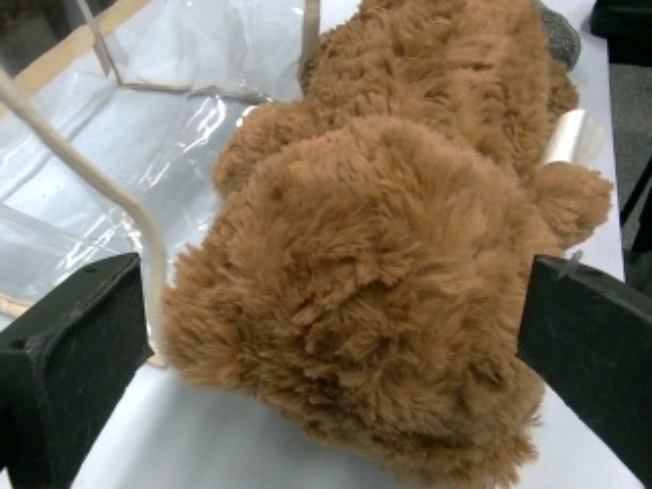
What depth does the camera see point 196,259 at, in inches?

That's 5.6 in.

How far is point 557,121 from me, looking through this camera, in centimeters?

Its depth is about 24.5 cm.

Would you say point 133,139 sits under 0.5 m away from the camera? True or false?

true

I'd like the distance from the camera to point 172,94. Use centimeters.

Around 39.5 cm.

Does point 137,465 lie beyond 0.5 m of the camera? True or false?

false

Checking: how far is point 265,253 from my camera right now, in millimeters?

127 mm from the camera.

